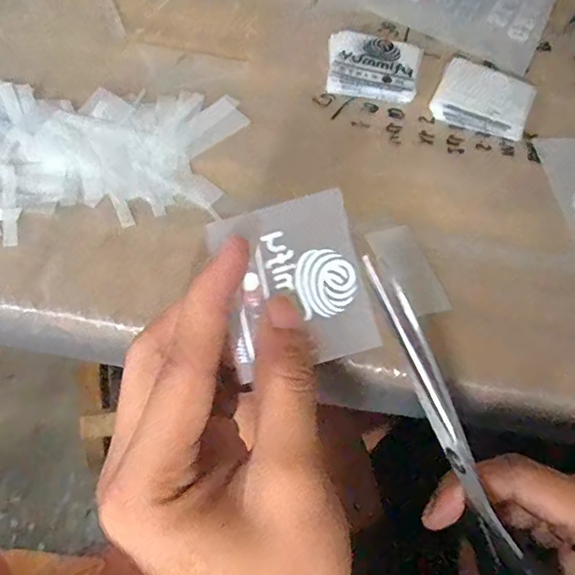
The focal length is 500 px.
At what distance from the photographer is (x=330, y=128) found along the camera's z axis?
30.8 cm

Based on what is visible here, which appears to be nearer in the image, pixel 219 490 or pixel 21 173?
pixel 219 490

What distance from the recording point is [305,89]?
32.3cm

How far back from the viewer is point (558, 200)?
0.29 metres

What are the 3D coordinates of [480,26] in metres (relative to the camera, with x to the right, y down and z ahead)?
(0.139, -0.188, 0.363)

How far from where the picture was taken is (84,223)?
25.5cm

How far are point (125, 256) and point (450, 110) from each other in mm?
216

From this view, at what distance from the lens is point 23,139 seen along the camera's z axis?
0.912 feet

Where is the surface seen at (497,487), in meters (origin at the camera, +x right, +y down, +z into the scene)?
(0.085, 0.081, 0.203)

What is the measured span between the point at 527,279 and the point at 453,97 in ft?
0.43

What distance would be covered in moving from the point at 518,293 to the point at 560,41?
8.89 inches

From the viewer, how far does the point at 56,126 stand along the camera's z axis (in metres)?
0.28

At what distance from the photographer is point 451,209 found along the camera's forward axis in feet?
0.92

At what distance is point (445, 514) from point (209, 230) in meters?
0.15

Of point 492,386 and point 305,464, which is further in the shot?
point 492,386

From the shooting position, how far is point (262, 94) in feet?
1.03

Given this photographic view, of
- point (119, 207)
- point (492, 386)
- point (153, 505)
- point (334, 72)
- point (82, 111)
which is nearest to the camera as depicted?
point (153, 505)

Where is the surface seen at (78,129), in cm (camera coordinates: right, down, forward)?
(-11.8, -8.9, 28.4)

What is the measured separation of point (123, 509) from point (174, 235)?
145 millimetres

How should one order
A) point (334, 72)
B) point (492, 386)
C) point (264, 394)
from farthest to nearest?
point (334, 72) → point (492, 386) → point (264, 394)

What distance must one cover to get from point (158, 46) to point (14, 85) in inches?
3.62

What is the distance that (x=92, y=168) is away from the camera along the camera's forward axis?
0.27 meters
